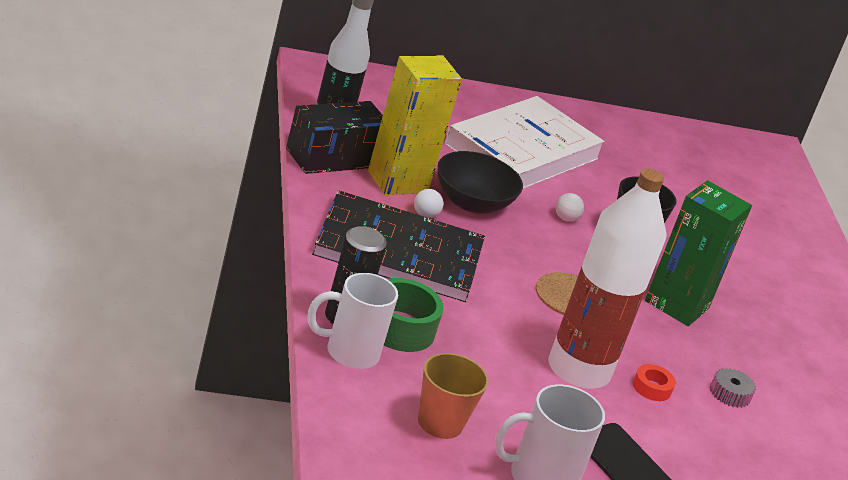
Input: Distance of the bowl at <478, 181> relative to the box at <414, 124>? Use a full sentence.
Output: The estimated distance from the bowl at <478, 181> to the box at <414, 124> is 0.18m.
Input: Give me the depth of the bowl at <478, 181>. Use a full sentence.
Output: The depth of the bowl at <478, 181> is 2.72m.
Input: What's the range from the camera to the box at <414, 124>? Use a full sentence.
Output: Measured from the camera, the box at <414, 124> is 2.58m away.
Input: If you measured from the camera, would point <35, 437> or the ball at <428, 203> be closer? Use a full sentence.
Output: Between point <35, 437> and the ball at <428, 203>, the one closer to the camera is the ball at <428, 203>.
Input: Work out how far point <566, 470> is from the camera's viewpoint. Use a full sentence.
Output: The distance between the lens and point <566, 470> is 2.15m.
